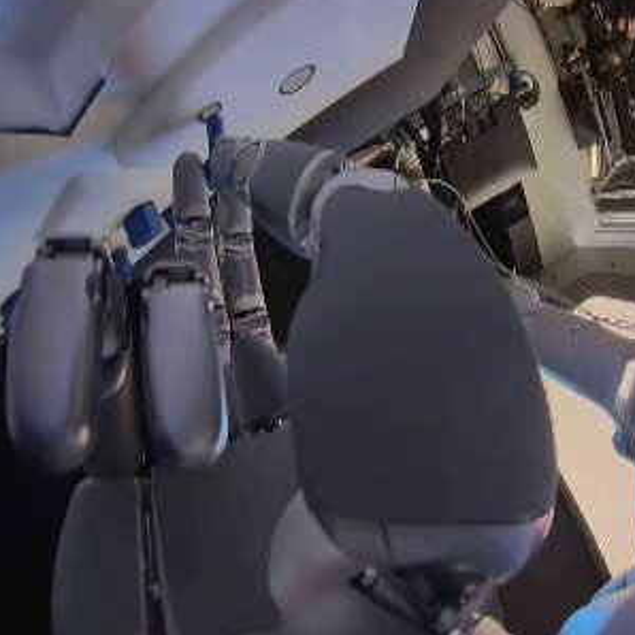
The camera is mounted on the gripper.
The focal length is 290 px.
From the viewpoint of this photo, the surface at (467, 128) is 1.219 m away.
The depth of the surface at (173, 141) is 0.115 m.
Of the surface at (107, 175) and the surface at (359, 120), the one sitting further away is the surface at (359, 120).
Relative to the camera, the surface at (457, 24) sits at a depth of 0.181 m.
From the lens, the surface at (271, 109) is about 0.153 m away.
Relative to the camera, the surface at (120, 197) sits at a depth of 0.132 m.
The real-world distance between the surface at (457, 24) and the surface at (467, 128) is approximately 1.343 m.
